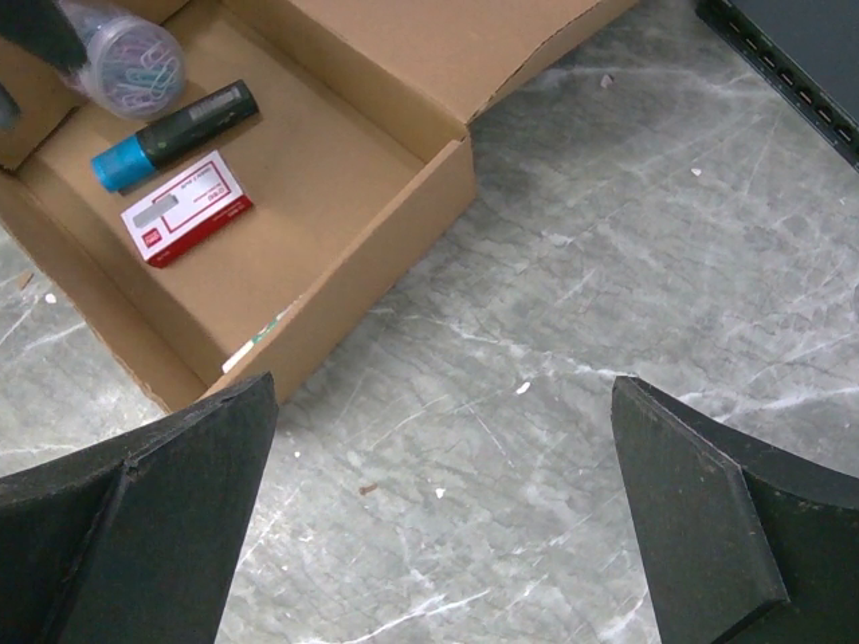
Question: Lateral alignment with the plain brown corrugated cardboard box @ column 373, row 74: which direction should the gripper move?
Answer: Left

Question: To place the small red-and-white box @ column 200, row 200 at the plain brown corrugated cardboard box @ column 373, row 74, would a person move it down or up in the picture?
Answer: Up

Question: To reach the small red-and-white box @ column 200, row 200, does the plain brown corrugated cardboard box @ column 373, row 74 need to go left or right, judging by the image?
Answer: Left

